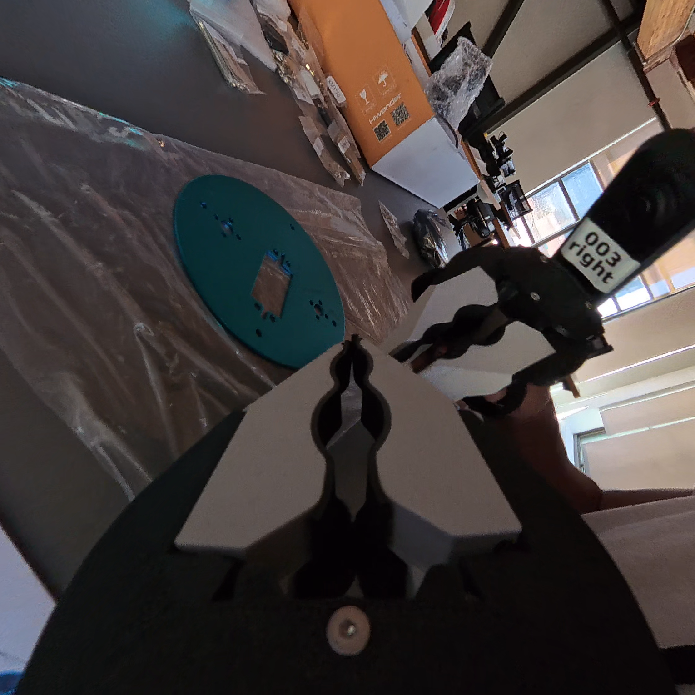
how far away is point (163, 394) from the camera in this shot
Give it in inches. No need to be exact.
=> About 5 in
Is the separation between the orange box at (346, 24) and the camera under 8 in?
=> No
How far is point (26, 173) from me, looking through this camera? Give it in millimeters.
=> About 129 mm
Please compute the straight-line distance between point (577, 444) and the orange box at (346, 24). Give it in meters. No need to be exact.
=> About 4.83 m
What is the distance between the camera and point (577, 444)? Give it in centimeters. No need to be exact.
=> About 414 cm
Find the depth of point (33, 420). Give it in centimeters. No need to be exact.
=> About 10 cm
